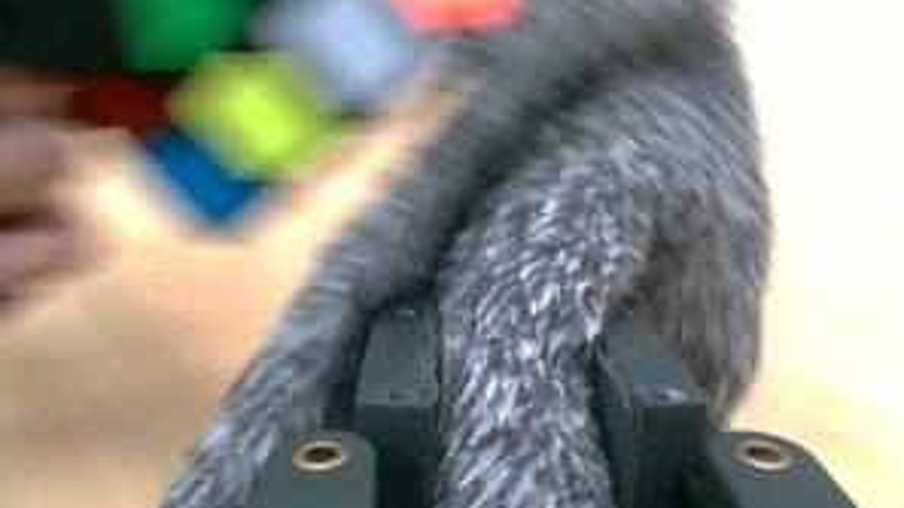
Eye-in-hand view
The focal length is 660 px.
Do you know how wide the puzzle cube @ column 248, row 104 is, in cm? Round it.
2 cm
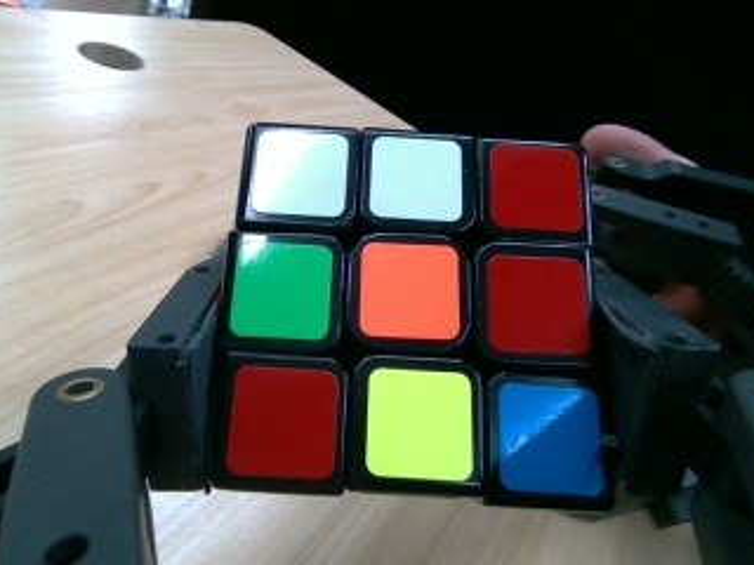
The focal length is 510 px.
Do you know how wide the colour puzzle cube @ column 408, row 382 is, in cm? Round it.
6 cm
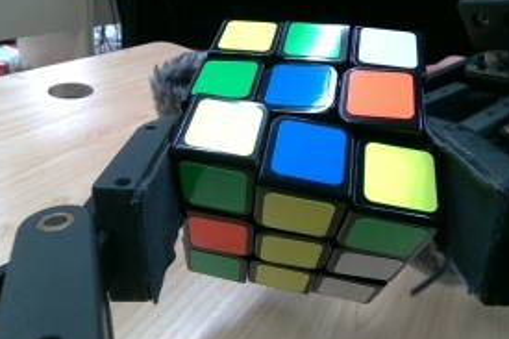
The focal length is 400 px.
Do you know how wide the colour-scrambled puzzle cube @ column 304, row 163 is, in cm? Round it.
6 cm
